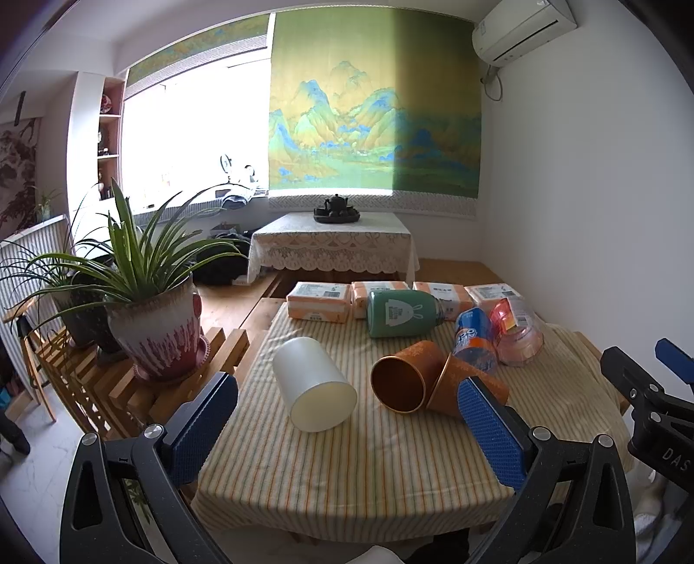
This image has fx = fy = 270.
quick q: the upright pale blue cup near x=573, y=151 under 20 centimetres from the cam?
Not in view
So how far is the surface at x=394, y=107 from the frosted white cup near x=313, y=384?
174.7 centimetres
Depth estimate for the surface at x=559, y=258, please.
93.6 centimetres
How far is the surface at x=314, y=333 from me, looking through this camera?
44.4 centimetres
Give the pixel coordinates of a striped tablecloth.
x=368, y=469
potted plant visible?
Yep
